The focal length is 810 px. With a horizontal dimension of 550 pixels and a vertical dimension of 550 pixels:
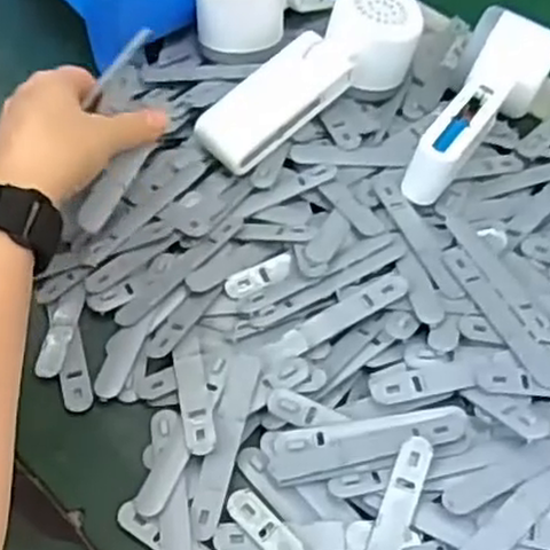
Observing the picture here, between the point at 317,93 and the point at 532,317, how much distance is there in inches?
7.46

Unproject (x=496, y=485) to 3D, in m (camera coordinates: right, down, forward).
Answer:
(0.102, 0.097, 0.375)

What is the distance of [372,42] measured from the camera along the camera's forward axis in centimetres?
52.2

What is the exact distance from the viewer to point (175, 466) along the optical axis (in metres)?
0.394

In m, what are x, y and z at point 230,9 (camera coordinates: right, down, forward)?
(-0.029, -0.174, 0.546)

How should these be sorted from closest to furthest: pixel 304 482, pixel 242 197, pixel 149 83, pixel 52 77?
1. pixel 304 482
2. pixel 52 77
3. pixel 242 197
4. pixel 149 83

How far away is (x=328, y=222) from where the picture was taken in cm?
47.4

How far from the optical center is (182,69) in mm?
579

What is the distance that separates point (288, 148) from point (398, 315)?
0.457 feet

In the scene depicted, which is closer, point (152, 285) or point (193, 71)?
point (152, 285)

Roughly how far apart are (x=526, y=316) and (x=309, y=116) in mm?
187

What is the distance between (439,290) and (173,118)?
0.208 meters

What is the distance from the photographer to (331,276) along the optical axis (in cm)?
44.6

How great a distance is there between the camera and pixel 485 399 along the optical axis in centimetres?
40.1

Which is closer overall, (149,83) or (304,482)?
(304,482)

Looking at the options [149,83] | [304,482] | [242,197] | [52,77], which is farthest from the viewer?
[149,83]

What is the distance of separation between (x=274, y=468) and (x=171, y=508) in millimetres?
53

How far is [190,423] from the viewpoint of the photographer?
40.1 cm

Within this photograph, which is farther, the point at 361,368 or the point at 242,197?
the point at 242,197

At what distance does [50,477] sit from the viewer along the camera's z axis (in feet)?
1.335

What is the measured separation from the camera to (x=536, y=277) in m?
0.452

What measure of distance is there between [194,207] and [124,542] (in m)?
0.204

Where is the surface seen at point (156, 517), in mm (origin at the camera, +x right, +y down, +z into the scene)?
(-57, 116, 381)
